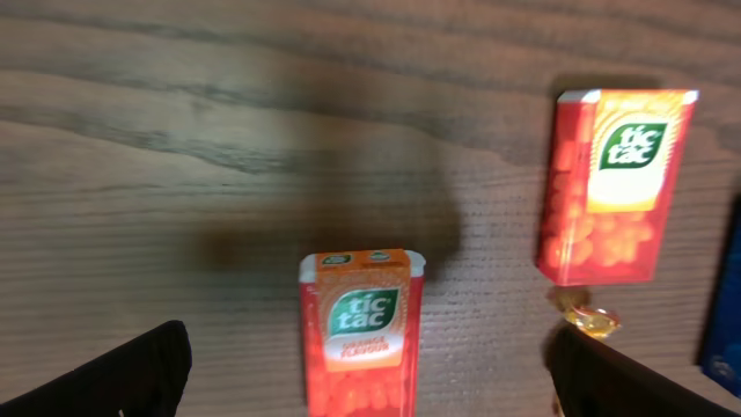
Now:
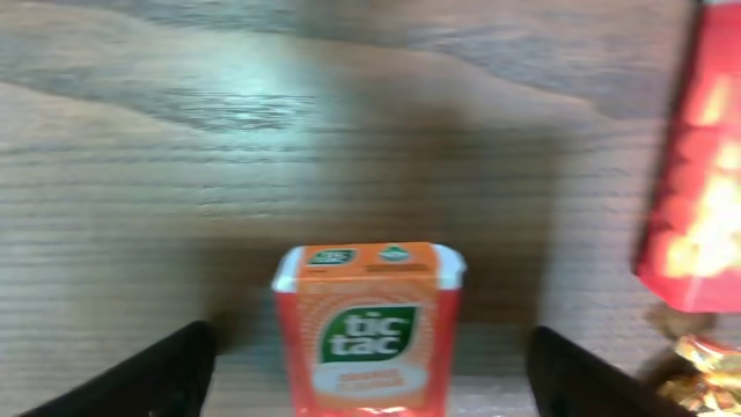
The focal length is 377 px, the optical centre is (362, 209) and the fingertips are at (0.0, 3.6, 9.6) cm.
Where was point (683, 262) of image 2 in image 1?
[562, 256]
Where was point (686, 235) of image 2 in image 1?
[562, 239]
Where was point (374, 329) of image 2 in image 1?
[368, 307]
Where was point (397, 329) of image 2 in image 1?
[383, 306]
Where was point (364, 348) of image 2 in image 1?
[361, 322]
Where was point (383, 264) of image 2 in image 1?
[373, 262]
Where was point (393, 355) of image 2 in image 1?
[381, 326]
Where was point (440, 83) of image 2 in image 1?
[403, 143]
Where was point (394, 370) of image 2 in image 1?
[381, 337]
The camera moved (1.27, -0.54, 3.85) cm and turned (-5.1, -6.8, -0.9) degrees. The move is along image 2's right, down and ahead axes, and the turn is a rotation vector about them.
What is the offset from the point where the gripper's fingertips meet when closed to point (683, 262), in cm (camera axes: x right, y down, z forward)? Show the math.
Match in image 1: (562, 256)
Lens distortion: small
Corrected for the turn = (562, 256) rotated by (5.1, 6.8, 0.9) degrees = (621, 228)
Parallax in x = 621 − 683 = -62 px
Pixels from centre = 621 − 362 = 259 px
Depth = (focal length × move right − pixels from centre × move ahead) / parallax = (377 × 1.27 − 259 × 3.85) / (-62) = (478.79 − 997.15) / (-62) = -518.36 / (-62) = 8.4 cm
Right of the camera = (x − centre x) × depth / focal length = (683 − 362) × 8.4 / 377 = 7.2 cm
Down from the camera = (y − centre y) × depth / focal length = (262 − 209) × 8.4 / 377 = 1.2 cm
From the fingertips = (right, down, depth) − fingertips = (7.2, 1.2, 8.4) − (0.0, 3.6, 9.6) = (7.2, -2.4, -1.2) cm
Between the fingers? no
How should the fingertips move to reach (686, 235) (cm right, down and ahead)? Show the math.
Match in image 1: (562, 239)
Lens distortion: small
Corrected for the turn = (562, 239) rotated by (5.1, 6.8, 0.9) degrees = (622, 210)
Parallax in x = 622 − 686 = -64 px
Pixels from centre = 622 − 362 = 260 px
Depth = (focal length × move right − pixels from centre × move ahead) / parallax = (377 × 1.27 − 260 × 3.85) / (-64) = (478.79 − 1001) / (-64) = -522.21 / (-64) = 8.2 cm
Right of the camera = (x − centre x) × depth / focal length = (686 − 362) × 8.2 / 377 = 7.0 cm
Down from the camera = (y − centre y) × depth / focal length = (235 − 209) × 8.2 / 377 = 0.6 cm
From the fingertips = (right, down, depth) − fingertips = (7.0, 0.6, 8.2) − (0.0, 3.6, 9.6) = (7.0, -3.0, -1.4) cm
Between the fingers? no
